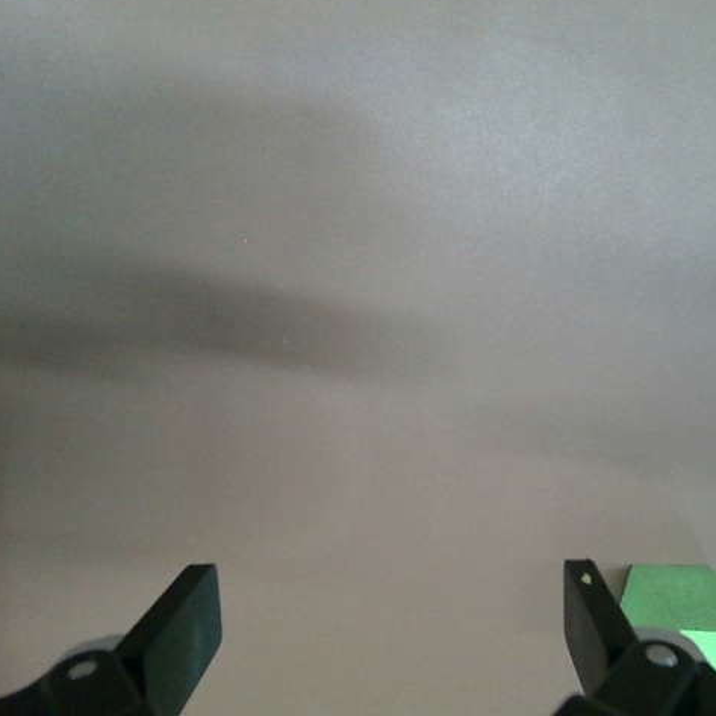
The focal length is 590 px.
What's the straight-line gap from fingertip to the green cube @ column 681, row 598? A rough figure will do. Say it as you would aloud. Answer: Two hundred eighty-three millimetres
